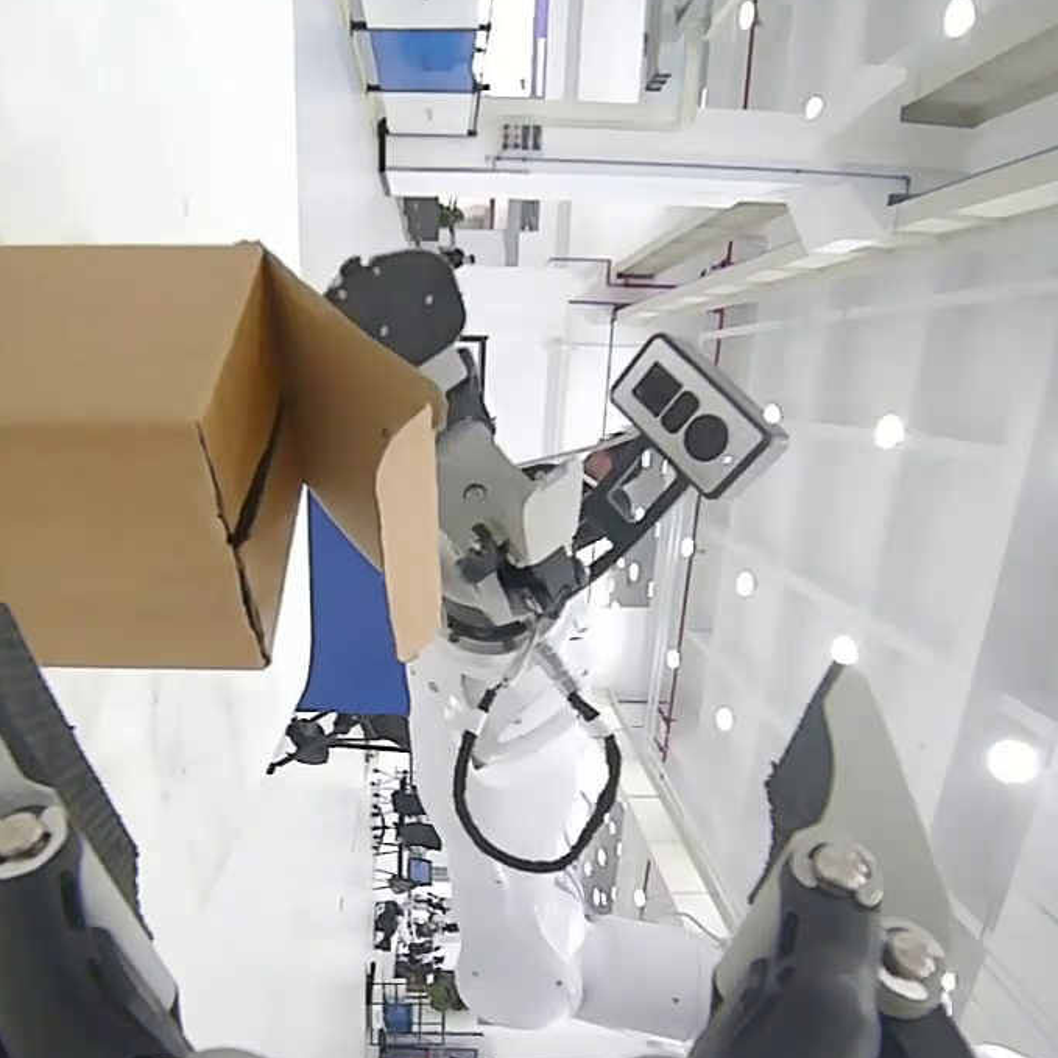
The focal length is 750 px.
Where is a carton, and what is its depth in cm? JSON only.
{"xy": [58, 451], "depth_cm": 14.6}
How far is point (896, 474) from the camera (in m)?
4.655
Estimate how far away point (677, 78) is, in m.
5.530
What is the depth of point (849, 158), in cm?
443.5
